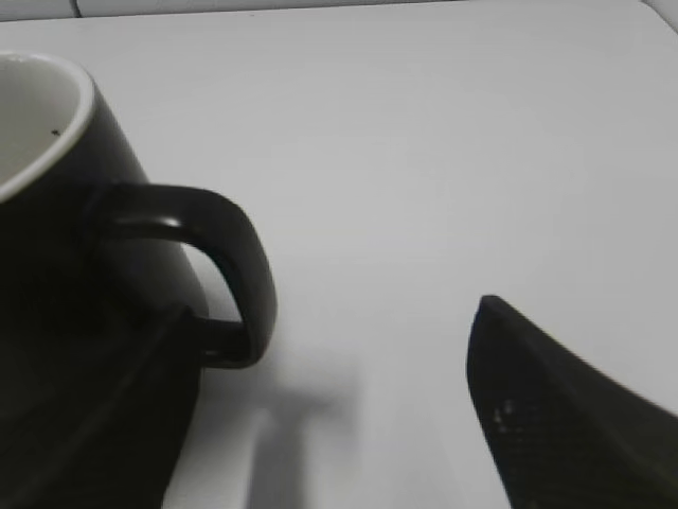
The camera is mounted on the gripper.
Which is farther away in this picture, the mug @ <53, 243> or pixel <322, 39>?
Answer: Looks like pixel <322, 39>.
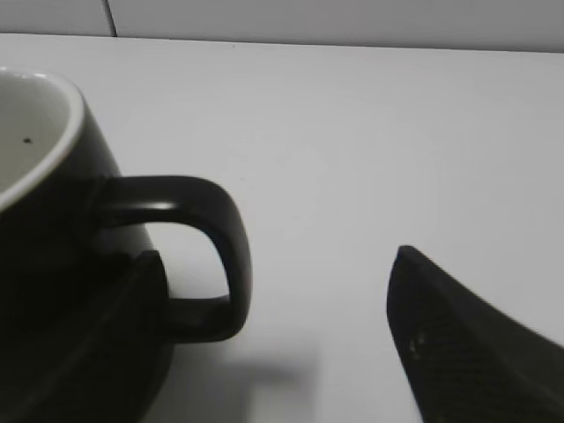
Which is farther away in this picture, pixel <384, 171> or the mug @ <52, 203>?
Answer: Looks like pixel <384, 171>.
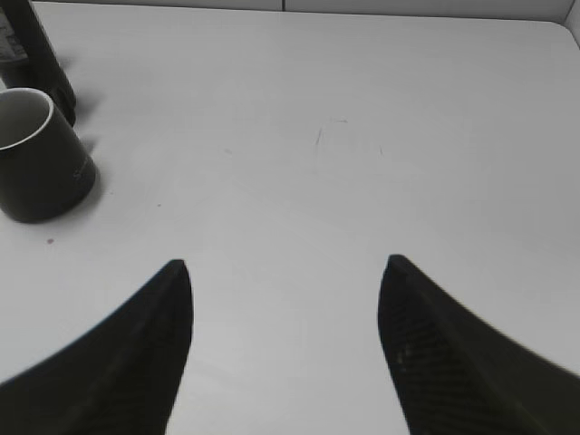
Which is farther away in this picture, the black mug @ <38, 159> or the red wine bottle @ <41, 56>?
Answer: Looks like the red wine bottle.
